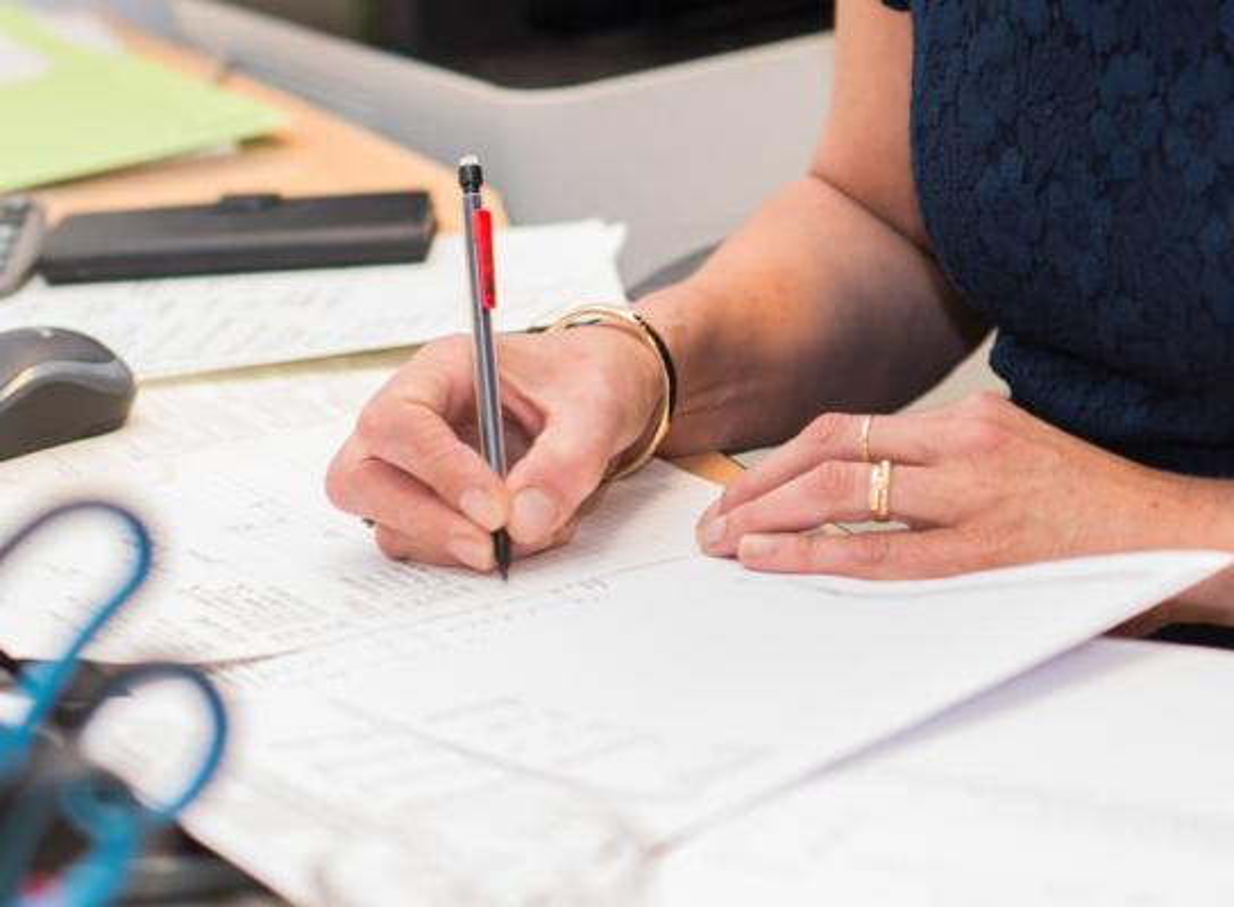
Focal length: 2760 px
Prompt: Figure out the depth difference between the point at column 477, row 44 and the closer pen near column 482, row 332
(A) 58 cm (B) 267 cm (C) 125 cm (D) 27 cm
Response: (A)

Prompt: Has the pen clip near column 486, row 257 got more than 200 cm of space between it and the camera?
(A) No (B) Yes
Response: (A)

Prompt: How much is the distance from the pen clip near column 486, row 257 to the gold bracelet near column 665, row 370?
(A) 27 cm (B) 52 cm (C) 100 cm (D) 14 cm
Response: (D)

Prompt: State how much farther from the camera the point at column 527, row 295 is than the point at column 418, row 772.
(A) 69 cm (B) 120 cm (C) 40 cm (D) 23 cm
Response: (C)

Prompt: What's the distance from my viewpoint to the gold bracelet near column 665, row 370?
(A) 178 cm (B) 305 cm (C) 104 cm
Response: (C)

